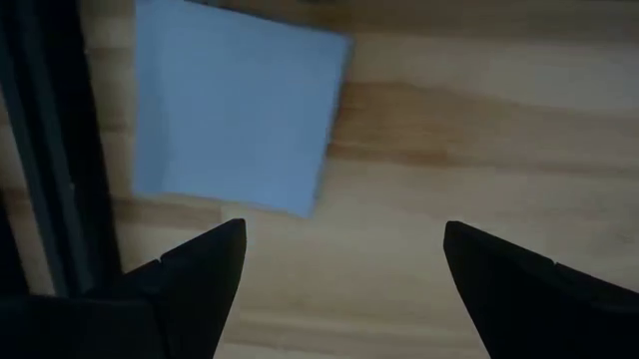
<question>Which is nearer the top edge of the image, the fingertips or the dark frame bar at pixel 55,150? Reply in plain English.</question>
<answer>The dark frame bar at pixel 55,150 is nearer the top of the image than the fingertips.</answer>
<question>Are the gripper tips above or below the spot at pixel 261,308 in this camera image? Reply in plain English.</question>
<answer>In the camera image, the gripper tips are above the spot at pixel 261,308.</answer>
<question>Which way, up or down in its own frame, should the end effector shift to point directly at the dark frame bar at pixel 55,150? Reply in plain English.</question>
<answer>To aim directly at the dark frame bar at pixel 55,150, the end effector must shift, in its own frame, up.</answer>
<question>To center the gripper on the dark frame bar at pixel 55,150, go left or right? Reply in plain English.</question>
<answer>The lateral correction needed for the dark frame bar at pixel 55,150 is to the left.</answer>
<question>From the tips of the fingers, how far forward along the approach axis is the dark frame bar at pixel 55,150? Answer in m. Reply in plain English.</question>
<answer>Along the tool axis, the dark frame bar at pixel 55,150 sits beyond the tool tip by 0.023 meters.</answer>
